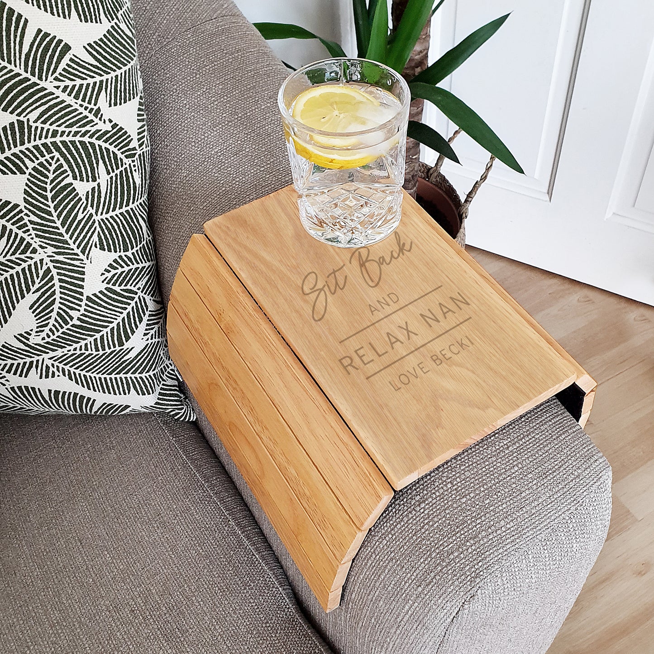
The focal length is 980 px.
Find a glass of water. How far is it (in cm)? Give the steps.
Position in the image: (347, 148)
Endpoints: (341, 58), (354, 246)
Apparent size = √((354 - 341)² + (246 - 58)²) = 188 px
True size ≈ 12.9 cm
Distance from the camera = focal length · true size / apparent size = 980 · 12.9 / 188 = 67.2 cm
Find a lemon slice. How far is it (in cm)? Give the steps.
Position in the image: (340, 121)
Endpoints: (293, 117), (380, 133)
Apparent size = √((380 - 293)² + (133 - 117)²) = 88 px
True size ≈ 5.7 cm
Distance from the camera = focal length · true size / apparent size = 980 · 5.7 / 88 = 63.5 cm
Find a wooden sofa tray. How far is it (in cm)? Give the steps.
Position in the image: (350, 367)
Endpoints: (170, 334), (589, 409)
Apparent size = √((589 - 170)² + (409 - 334)²) = 426 px
True size ≈ 27.4 cm
Distance from the camera = focal length · true size / apparent size = 980 · 27.4 / 426 = 63.0 cm
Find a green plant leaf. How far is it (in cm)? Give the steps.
Position in the image: (465, 120)
Endpoints: (411, 82), (524, 171)
Apparent size = √((524 - 411)² + (171 - 82)²) = 144 px
True size ≈ 12.6 cm
Distance from the camera = focal length · true size / apparent size = 980 · 12.6 / 144 = 85.8 cm
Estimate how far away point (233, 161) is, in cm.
76.0
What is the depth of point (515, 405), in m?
0.595
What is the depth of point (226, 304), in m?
0.676
